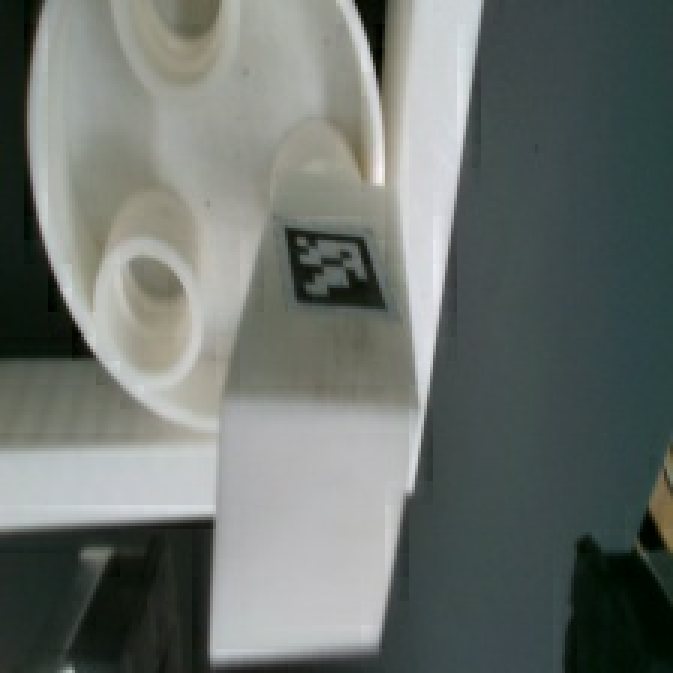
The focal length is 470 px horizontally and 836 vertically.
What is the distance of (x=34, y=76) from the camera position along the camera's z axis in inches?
4.82

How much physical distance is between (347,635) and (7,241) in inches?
5.73

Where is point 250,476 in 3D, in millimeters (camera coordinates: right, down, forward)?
(-16, 15, 86)

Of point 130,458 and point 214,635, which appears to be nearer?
point 214,635

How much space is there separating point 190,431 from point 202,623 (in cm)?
9.6

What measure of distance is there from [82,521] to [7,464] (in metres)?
0.03

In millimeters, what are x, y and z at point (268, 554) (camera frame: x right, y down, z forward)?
(-14, 24, 92)

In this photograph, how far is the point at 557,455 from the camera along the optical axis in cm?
24.3

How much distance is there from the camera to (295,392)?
0.09 metres

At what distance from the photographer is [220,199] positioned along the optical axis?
16.2 cm

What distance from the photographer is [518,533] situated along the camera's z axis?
257 mm

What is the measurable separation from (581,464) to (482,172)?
0.389 ft

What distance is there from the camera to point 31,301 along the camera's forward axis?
0.575 ft

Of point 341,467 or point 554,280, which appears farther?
point 554,280

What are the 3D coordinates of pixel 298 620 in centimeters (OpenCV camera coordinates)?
(-0.9, 3.4, 9.9)

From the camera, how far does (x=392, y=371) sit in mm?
93

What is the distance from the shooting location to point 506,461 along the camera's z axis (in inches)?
9.39

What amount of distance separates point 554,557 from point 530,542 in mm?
19

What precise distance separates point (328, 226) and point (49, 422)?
11.5cm

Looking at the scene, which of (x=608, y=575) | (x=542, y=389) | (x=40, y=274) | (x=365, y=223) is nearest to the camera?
(x=608, y=575)

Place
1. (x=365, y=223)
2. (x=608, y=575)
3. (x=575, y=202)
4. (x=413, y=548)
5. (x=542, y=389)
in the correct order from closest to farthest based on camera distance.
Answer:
(x=608, y=575)
(x=365, y=223)
(x=575, y=202)
(x=542, y=389)
(x=413, y=548)

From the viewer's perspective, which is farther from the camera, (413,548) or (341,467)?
(413,548)

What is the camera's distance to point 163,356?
0.16 metres
